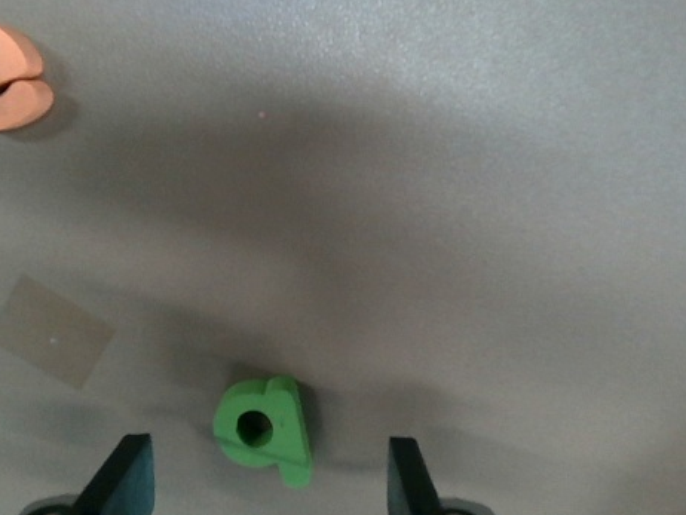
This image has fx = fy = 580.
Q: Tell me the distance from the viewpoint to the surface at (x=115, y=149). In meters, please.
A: 0.143 m.
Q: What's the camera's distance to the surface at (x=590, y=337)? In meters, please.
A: 0.162 m.
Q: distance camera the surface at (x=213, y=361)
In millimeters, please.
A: 160 mm.
